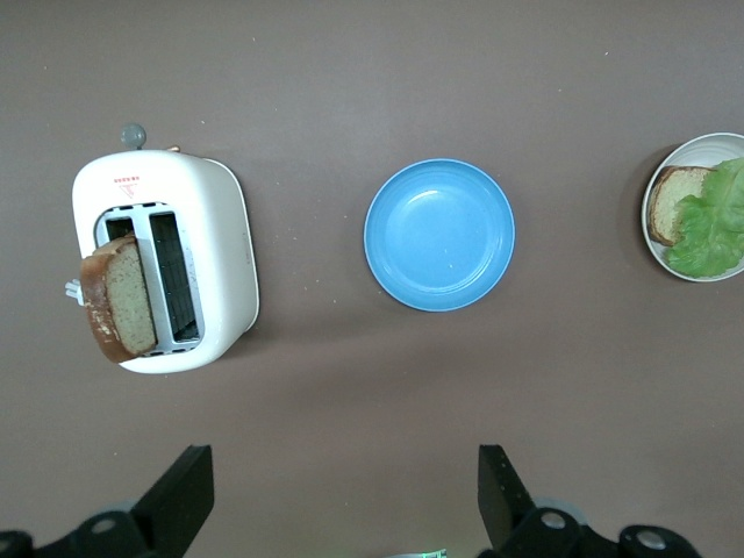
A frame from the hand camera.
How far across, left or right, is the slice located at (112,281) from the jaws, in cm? left by 21.6 cm
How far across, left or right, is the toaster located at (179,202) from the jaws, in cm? left by 17.9 cm
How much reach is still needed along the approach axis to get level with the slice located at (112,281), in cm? 22.4 cm
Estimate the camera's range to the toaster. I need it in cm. 43.1 cm
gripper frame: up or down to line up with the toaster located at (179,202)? up
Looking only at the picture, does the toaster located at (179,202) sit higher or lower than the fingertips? higher
